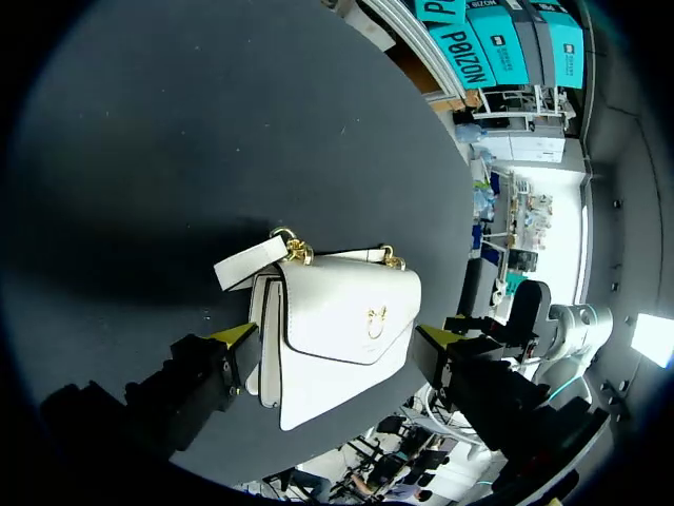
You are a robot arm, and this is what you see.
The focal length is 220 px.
### What is the direct line distance between the small gold clasp seen at (376,314) and the spot at (329,351)?
A: 6.4 cm B: 3.7 cm
A

### Say the depth of the small gold clasp seen at (376,314).
A: 20.7 cm B: 49.8 cm C: 32.1 cm
A

### Find the distance between the spot at (314,319) and the camera.
A: 15.5 cm B: 27.0 cm
A

### what depth is the spot at (367,324) at
A: 19.7 cm B: 4.1 cm C: 11.6 cm D: 6.9 cm
A

### Which sits in front relative to the camera, the spot at (318,236) or the spot at (286,280)?
A: the spot at (318,236) B: the spot at (286,280)
B

### How much farther than the spot at (341,233) is the spot at (500,130) from the camera?
A: 217.2 cm B: 318.5 cm
A

### Depth to the spot at (329,351), please.
A: 23.4 cm B: 33.3 cm C: 16.5 cm
C

